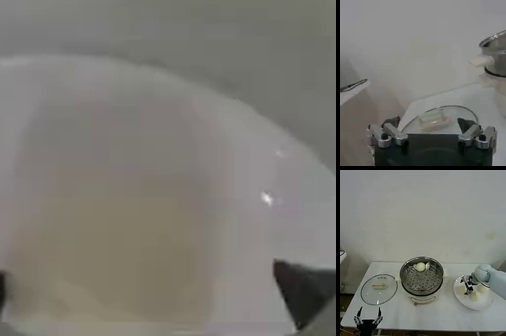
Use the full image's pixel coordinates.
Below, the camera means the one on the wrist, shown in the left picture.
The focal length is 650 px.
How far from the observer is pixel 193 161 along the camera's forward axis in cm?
23.9

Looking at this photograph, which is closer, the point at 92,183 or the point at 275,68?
the point at 92,183

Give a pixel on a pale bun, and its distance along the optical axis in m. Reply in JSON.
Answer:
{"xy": [114, 205], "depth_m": 0.236}

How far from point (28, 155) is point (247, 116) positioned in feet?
0.26

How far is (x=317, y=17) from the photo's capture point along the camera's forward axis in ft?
0.91

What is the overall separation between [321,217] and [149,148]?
0.238 feet

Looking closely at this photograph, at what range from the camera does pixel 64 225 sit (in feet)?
0.76

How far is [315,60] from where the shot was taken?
277 millimetres

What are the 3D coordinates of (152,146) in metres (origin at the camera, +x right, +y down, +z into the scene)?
(-0.006, -0.008, 0.234)

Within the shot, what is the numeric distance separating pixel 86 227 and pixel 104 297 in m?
0.03

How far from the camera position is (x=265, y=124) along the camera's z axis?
0.24 m

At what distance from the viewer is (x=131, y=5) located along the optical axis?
9.74 inches

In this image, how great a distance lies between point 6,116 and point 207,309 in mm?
106

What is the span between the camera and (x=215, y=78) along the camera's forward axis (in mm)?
261

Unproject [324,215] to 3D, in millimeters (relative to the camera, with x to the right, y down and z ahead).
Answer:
(59, 18, 254)

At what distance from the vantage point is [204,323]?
0.25 m
